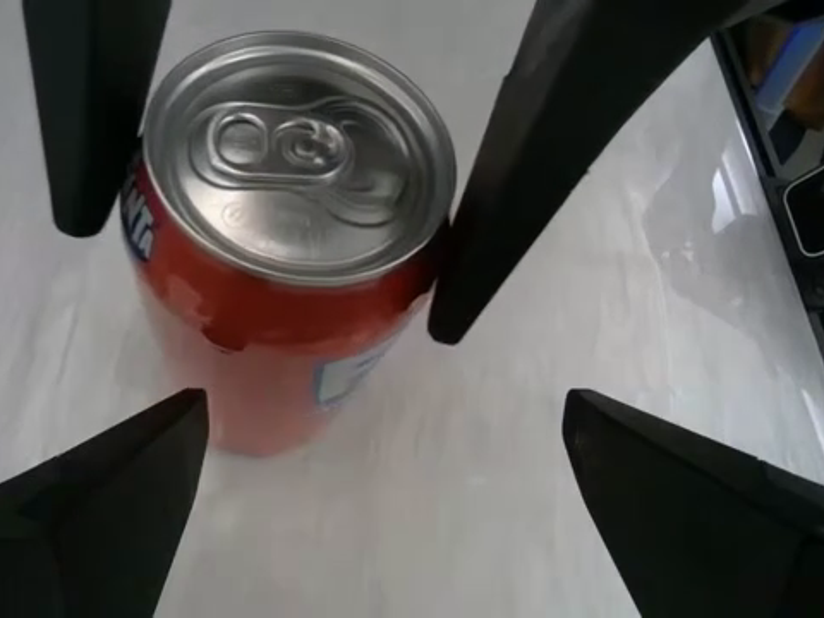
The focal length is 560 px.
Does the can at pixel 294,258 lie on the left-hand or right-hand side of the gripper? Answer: That's left.
